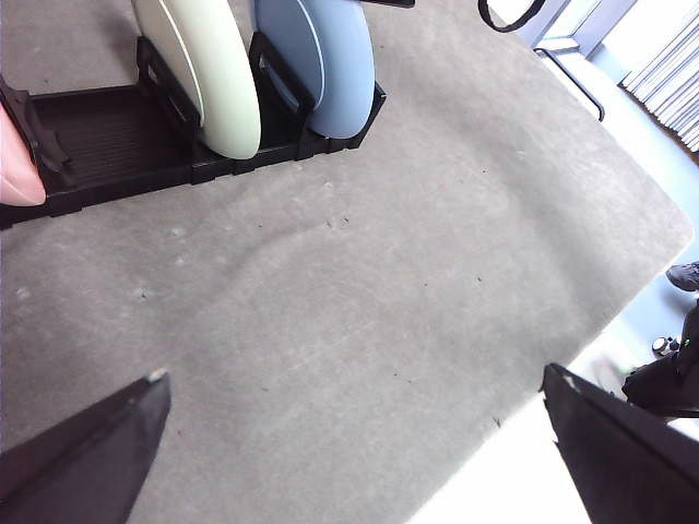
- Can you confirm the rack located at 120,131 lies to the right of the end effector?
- No
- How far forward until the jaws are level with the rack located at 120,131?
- 14.5 in
